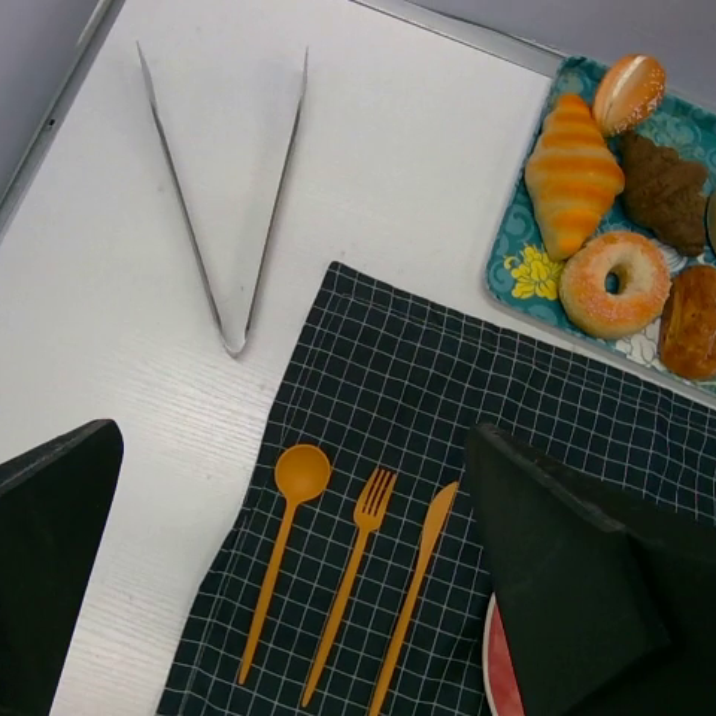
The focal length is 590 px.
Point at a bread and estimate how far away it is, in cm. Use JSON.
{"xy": [575, 175], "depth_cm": 47.7}
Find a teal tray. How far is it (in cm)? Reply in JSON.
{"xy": [521, 272], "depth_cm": 50.3}
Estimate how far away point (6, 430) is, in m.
0.44
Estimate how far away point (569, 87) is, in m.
0.54
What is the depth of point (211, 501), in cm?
43.9
